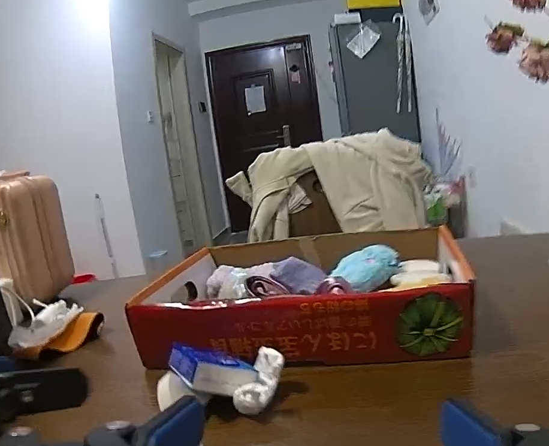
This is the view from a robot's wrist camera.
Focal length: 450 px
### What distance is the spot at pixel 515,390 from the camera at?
about 287 mm

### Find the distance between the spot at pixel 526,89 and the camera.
about 1165 mm

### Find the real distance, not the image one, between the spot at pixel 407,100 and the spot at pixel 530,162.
about 1948 mm

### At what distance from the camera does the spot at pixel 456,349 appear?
about 349 mm

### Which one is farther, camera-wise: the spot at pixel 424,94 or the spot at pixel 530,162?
the spot at pixel 424,94

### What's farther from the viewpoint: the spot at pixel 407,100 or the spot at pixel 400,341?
the spot at pixel 407,100

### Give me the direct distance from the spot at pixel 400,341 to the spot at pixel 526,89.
about 1161 mm

